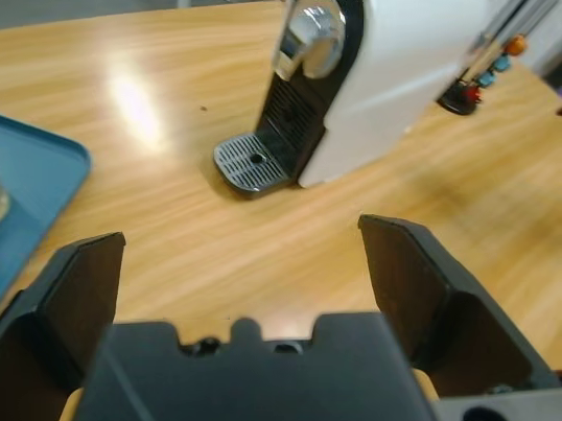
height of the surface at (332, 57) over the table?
16.5 cm
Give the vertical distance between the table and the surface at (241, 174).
2.6 cm
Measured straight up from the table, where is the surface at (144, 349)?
24.8 cm
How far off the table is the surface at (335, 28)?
18.3 cm
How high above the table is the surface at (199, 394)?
25.4 cm
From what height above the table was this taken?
30.4 cm
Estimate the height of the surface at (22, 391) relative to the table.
21.7 cm
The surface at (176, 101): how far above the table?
0.0 cm
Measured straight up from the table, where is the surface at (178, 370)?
25.1 cm
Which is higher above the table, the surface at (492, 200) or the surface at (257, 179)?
the surface at (257, 179)
